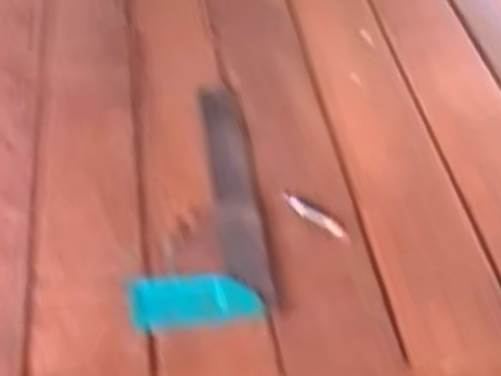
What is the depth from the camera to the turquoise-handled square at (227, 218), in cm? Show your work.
Edges: (201, 87), (240, 325)
Physical size across the view ~ 20.9 cm
Size in pixels = sqrt((240 - 201)**2 + (325 - 87)**2) = 241 px
Focal length ~ 970 px
Distance = focal length * physical size / size in pixels = 970 * 20.9 / 241 = 84.1 cm
